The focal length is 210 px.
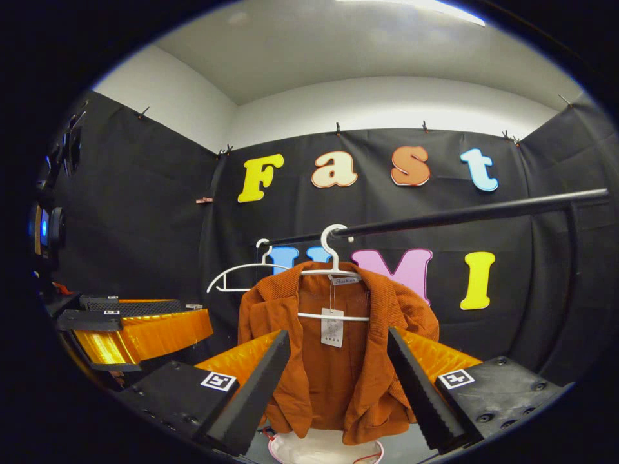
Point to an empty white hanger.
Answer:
(238,277)

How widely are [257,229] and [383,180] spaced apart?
68.0cm

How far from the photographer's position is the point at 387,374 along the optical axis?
0.261 metres

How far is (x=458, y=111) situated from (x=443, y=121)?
27.5 cm

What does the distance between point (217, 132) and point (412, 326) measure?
221.6 cm

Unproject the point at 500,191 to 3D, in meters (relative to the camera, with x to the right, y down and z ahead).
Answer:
(0.942, -0.248, 0.674)

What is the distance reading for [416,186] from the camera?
0.841 metres

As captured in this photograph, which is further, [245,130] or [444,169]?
[245,130]

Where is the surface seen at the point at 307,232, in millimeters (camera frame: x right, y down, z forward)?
(-11, 2, 958)

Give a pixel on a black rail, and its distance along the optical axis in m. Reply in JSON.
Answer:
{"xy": [471, 212], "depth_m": 0.168}

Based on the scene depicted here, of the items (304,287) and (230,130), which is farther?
(230,130)

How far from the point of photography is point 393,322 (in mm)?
295

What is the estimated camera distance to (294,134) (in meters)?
1.499

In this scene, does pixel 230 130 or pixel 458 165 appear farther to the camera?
pixel 230 130

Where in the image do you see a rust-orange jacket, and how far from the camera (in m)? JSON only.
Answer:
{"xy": [338, 361], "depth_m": 0.330}

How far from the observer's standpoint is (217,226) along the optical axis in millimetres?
1112

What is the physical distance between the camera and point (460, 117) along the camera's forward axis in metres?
1.057

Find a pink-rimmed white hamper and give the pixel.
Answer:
(325,448)

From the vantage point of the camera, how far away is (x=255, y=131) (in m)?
1.667

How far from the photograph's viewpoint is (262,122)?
1679 mm

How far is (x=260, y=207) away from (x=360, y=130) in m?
0.735
